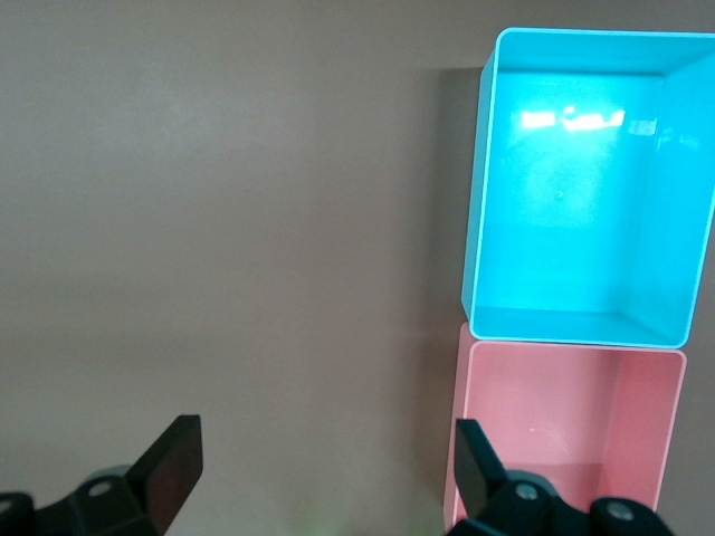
- Find a blue bin. Give the pixel, then the depth in cm.
= <484, 189>, 44.8 cm
